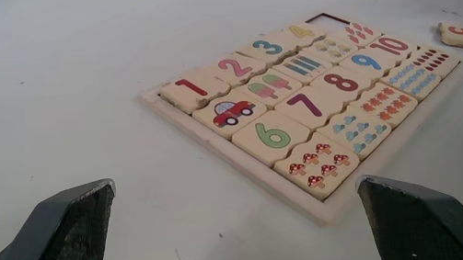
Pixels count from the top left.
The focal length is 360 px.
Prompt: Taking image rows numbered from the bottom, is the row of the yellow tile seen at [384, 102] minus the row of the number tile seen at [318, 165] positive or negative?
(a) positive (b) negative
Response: a

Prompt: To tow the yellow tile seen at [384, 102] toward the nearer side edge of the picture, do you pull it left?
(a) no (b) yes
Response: a

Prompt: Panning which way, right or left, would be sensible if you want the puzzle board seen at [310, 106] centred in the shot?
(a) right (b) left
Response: a

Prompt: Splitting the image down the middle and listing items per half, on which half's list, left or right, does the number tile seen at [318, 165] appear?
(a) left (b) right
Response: b

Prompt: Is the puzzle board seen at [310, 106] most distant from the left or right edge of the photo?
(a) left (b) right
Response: a

